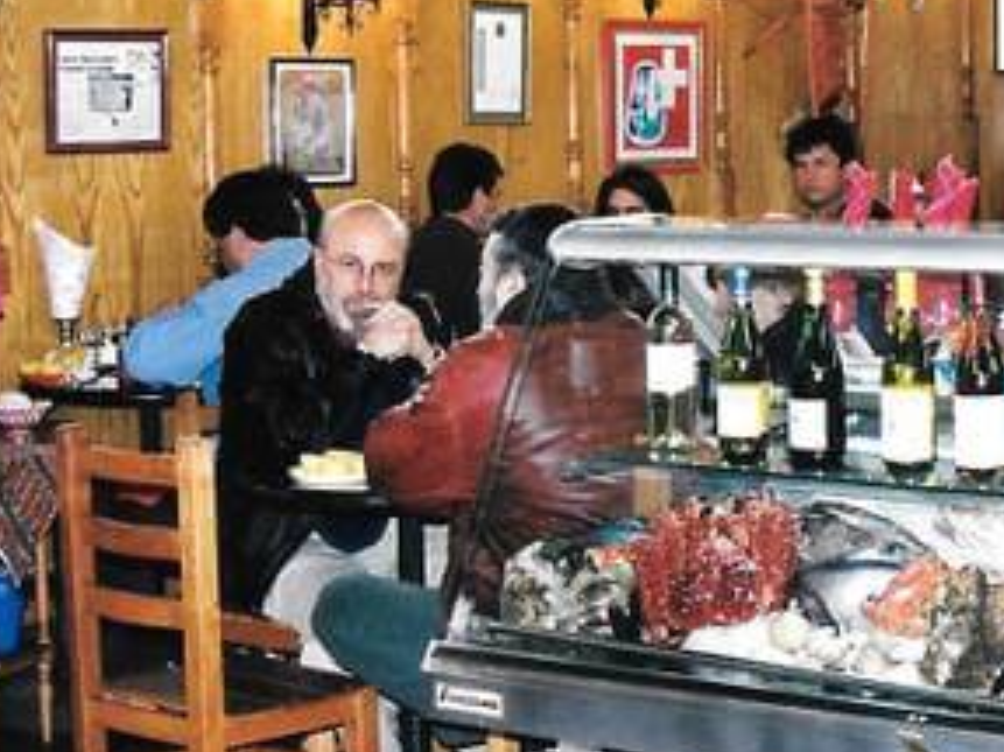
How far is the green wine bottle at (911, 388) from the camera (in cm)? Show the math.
Edges: (904, 271), (909, 481)
Physical span ≈ 37.3 cm
Span in the image = √((909 - 904)² + (481 - 271)²) = 210 px
Focal length ≈ 2620 px
Depth = focal length × physical span / span in the image = 2620 × 37.3 / 210 = 465.4 cm
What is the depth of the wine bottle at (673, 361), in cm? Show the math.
Edges: (673, 287), (669, 456)
Physical span ≈ 32.5 cm
Span in the image = √((673 - 669)² + (456 - 287)²) = 169 px
Depth = focal length × physical span / span in the image = 2620 × 32.5 / 169 = 503.8 cm
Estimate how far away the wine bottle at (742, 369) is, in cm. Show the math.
Edges: (742, 275), (741, 466)
Physical span ≈ 35.7 cm
Span in the image = √((742 - 741)² + (466 - 275)²) = 191 px
Depth = focal length × physical span / span in the image = 2620 × 35.7 / 191 = 489.7 cm
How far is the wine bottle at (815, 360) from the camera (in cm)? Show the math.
Edges: (815, 272), (815, 473)
Physical span ≈ 37.4 cm
Span in the image = 473 - 272 = 201 px
Depth = focal length × physical span / span in the image = 2620 × 37.4 / 201 = 487.5 cm
